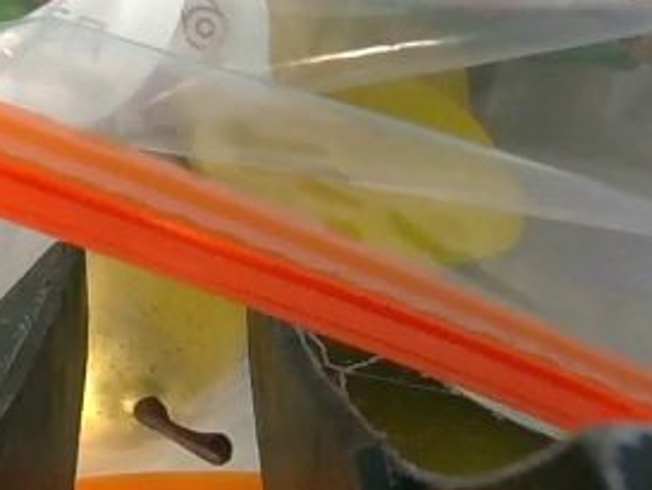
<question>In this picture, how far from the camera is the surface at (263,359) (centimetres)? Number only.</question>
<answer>11.6</answer>
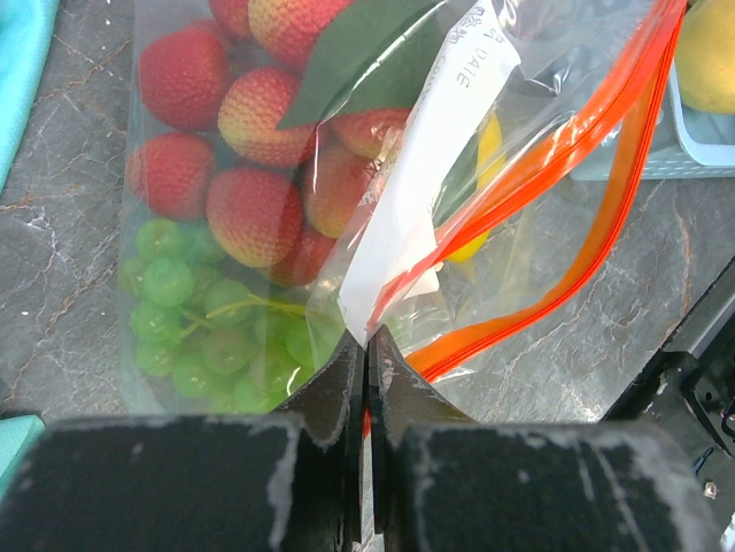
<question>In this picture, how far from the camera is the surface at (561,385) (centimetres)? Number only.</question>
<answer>28.2</answer>
